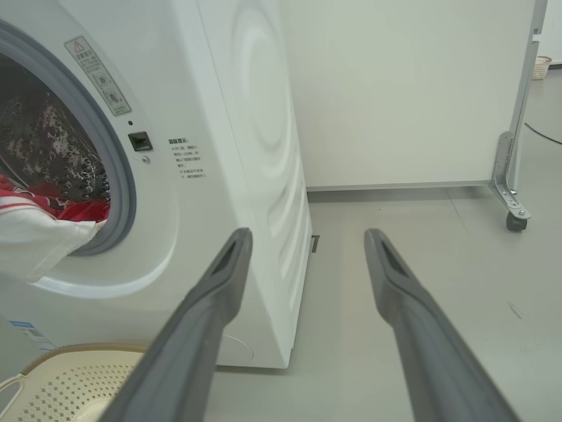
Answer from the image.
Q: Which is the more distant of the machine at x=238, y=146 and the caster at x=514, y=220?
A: the caster
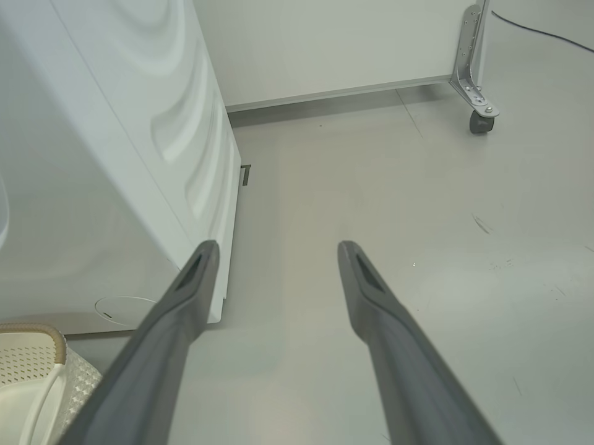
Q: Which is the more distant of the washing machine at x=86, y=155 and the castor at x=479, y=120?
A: the castor
